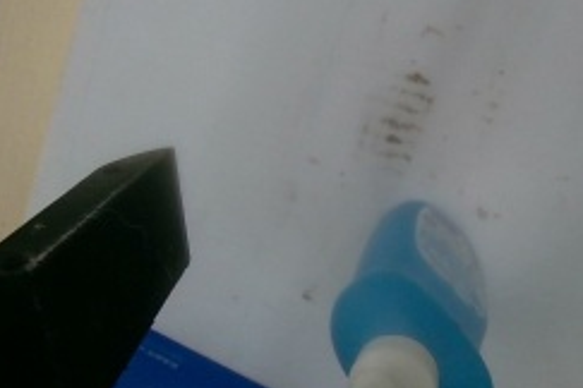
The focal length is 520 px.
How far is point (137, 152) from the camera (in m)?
0.405
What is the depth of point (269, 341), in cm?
40.2
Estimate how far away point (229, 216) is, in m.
0.397
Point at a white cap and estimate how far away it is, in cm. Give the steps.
Position in the image: (392, 374)
Endpoints: (351, 384), (437, 384)
Size in pixels = 437 - 351 = 86 px
Actual size ≈ 3.1 cm
Distance = focal length × actual size / size in pixels = 520 × 3.1 / 86 = 18.7 cm
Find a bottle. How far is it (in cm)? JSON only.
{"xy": [409, 307], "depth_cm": 21.2}
